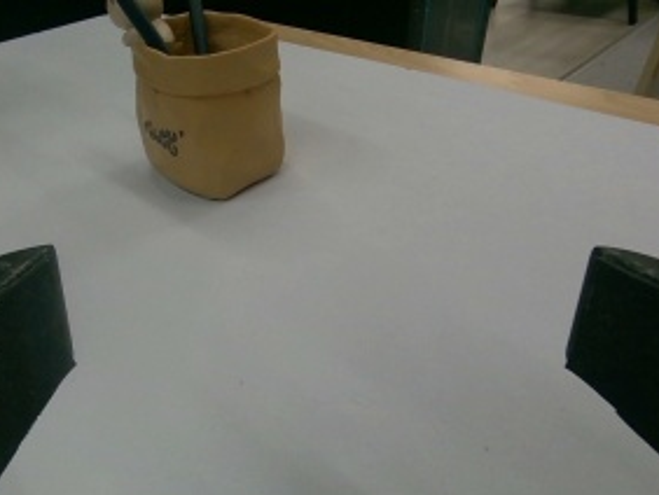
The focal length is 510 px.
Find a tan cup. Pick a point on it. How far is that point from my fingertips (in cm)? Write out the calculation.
Where the fingertips would meet: pixel (330, 309), depth ≈ 11.2 cm
Tan cup: pixel (206, 94), depth ≈ 23.6 cm
Ahead = object depth - fingertip depth = 23.6 - 11.2 = 12.4 cm
Right of the fingertips ≈ -4.8 cm
Down from the fingertips ≈ -9.3 cm
Total distance = sqrt(ahead^2 + right^2 + down^2) = sqrt(12.4^2 + (-4.8)^2 + (-9.3)^2) = 16.2 cm
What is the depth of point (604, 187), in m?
0.27
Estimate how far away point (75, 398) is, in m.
0.18
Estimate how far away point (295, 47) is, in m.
0.47
